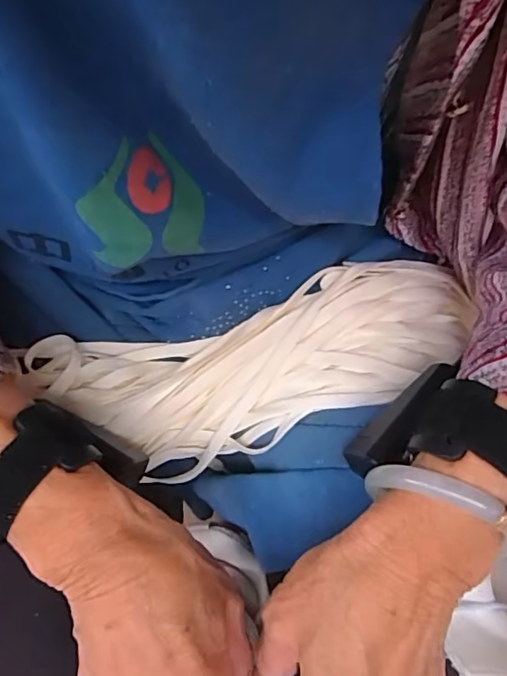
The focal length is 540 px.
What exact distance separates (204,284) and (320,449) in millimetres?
115

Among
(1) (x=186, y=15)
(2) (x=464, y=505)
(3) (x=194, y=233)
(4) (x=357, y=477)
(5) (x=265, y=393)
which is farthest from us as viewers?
(5) (x=265, y=393)

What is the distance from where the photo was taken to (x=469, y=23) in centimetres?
19.4

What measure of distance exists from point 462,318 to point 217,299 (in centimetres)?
15.0

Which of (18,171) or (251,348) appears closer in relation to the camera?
(18,171)

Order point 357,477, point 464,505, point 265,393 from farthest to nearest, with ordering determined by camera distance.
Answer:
point 265,393, point 357,477, point 464,505

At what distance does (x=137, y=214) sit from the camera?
0.749 ft

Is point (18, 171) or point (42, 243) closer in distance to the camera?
point (18, 171)

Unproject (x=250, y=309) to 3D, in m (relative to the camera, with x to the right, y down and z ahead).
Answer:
(-0.002, -0.016, 0.327)

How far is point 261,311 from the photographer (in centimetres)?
32.4

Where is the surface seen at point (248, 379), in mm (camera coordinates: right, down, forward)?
(-3, 25, 317)

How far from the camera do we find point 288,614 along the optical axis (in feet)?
0.718

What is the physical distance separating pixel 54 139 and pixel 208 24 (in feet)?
0.225

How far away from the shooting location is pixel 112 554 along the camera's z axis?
0.218 metres

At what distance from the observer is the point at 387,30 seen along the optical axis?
0.205 m

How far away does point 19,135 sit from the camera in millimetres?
200

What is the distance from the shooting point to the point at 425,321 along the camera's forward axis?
0.323 meters

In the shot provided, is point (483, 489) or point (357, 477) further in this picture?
point (357, 477)

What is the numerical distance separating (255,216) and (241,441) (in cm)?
13.0

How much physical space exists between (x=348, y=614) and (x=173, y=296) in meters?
0.192

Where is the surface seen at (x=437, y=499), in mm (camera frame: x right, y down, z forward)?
(70, 62, 205)

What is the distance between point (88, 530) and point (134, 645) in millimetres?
50

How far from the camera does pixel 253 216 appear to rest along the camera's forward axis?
0.281 metres
